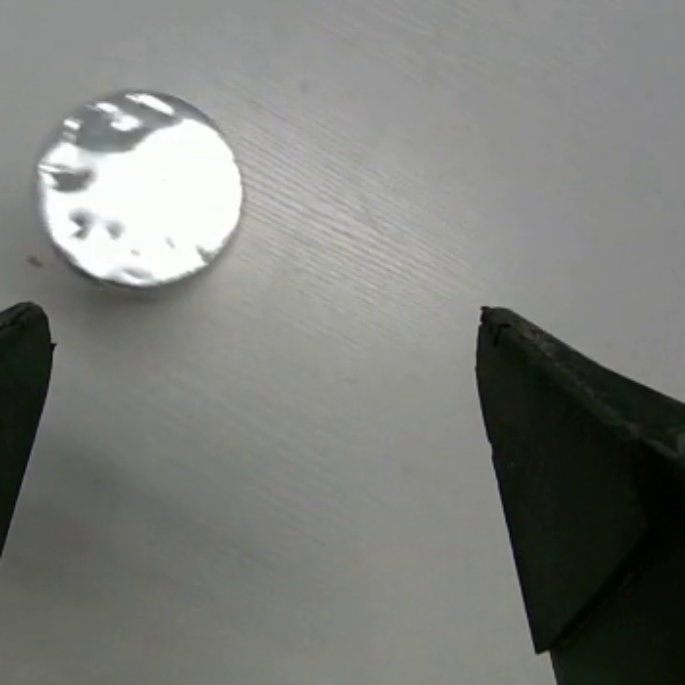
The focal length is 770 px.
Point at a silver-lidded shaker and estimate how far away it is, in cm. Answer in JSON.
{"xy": [139, 190], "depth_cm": 21.4}
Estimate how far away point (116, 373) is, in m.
0.351
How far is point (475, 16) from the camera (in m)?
0.392
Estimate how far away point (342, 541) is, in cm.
35.8
